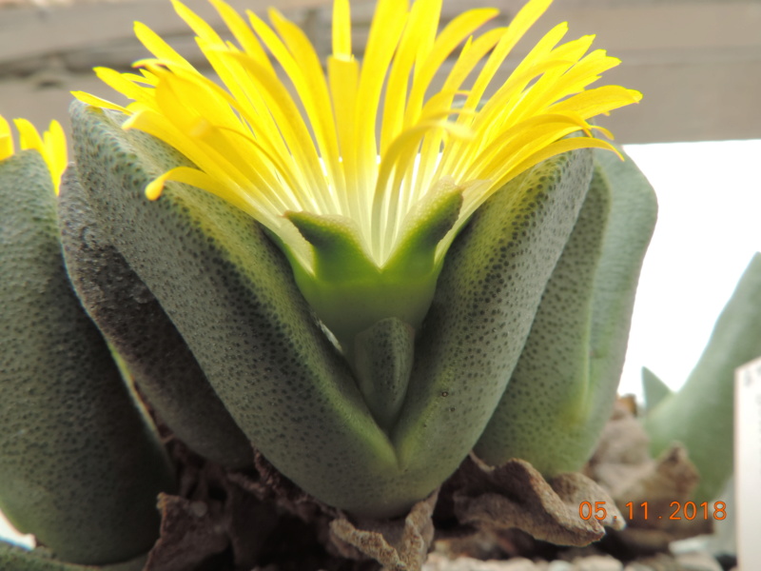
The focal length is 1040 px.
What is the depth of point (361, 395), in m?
0.093
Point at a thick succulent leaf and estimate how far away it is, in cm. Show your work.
Location: (241, 318)
Edges: (75, 104), (386, 509)
Size in the image = sqrt((386 - 75)**2 + (509 - 104)**2) = 511 px
True size ~ 4.2 cm
Distance from the camera = focal length * true size / size in the image = 1040 * 4.2 / 511 = 8.5 cm
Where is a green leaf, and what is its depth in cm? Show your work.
Location: (485, 313)
Edges: (411, 476), (559, 156)
Size in the image = sqrt((559 - 411)**2 + (476 - 156)**2) = 353 px
True size ~ 3.1 cm
Distance from the camera = focal length * true size / size in the image = 1040 * 3.1 / 353 = 9.1 cm
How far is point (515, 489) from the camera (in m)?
0.097
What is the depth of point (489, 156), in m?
0.086
